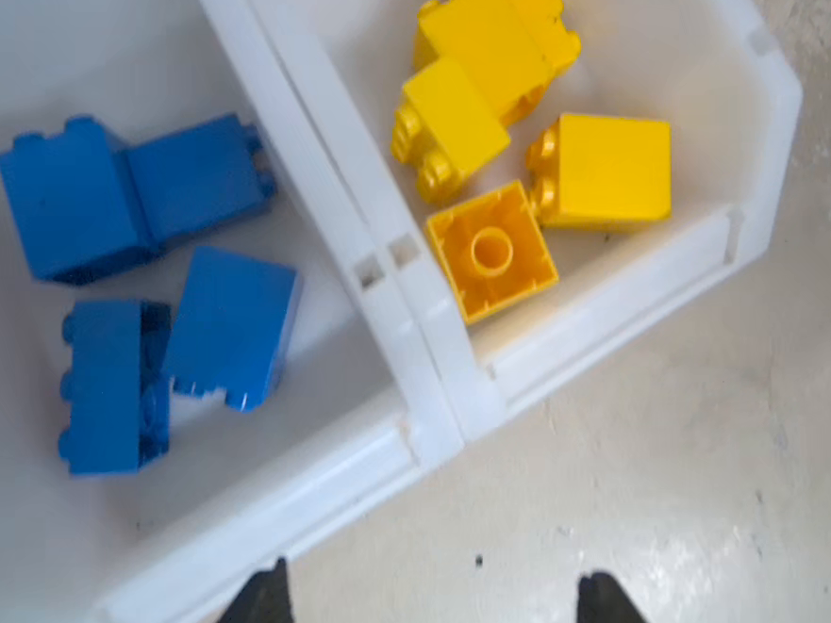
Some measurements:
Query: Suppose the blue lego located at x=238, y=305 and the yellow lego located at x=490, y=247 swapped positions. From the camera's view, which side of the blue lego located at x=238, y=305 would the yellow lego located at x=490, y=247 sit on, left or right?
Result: left
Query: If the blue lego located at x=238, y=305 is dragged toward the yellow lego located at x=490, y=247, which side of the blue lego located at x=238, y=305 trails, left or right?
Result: left
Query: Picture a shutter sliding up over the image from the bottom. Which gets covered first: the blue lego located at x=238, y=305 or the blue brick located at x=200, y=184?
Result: the blue lego
